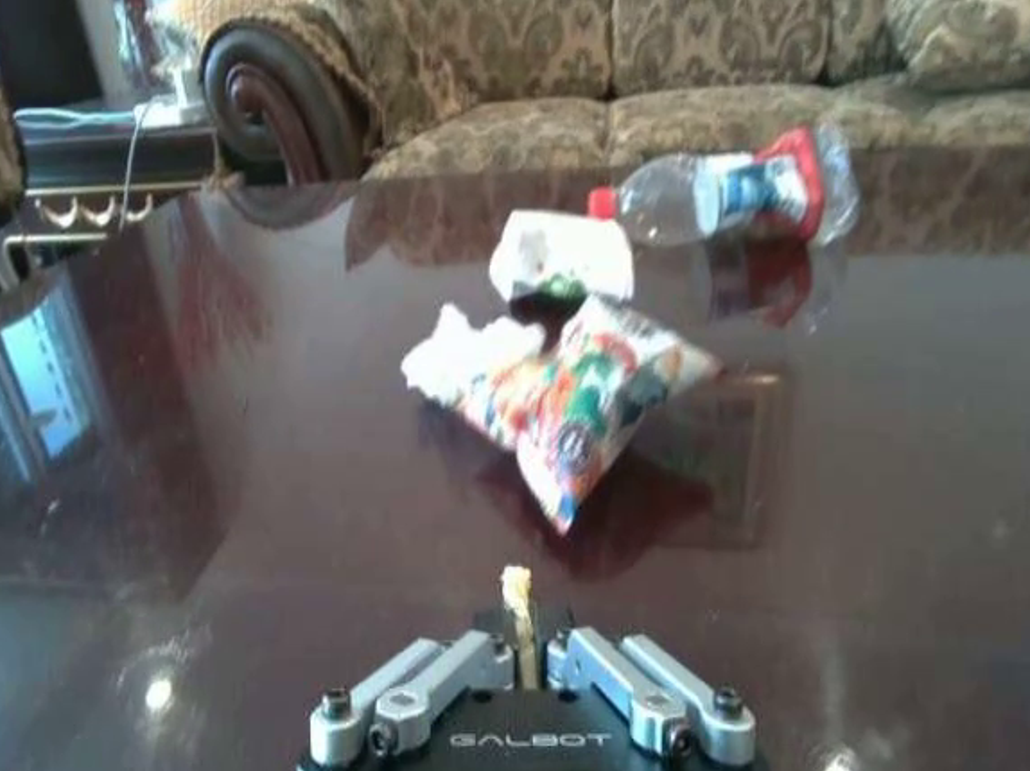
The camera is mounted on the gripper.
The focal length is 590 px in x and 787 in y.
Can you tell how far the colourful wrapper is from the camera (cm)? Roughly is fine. approximately 28 centimetres
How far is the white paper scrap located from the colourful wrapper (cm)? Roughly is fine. approximately 19 centimetres
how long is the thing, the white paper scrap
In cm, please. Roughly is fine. approximately 11 centimetres
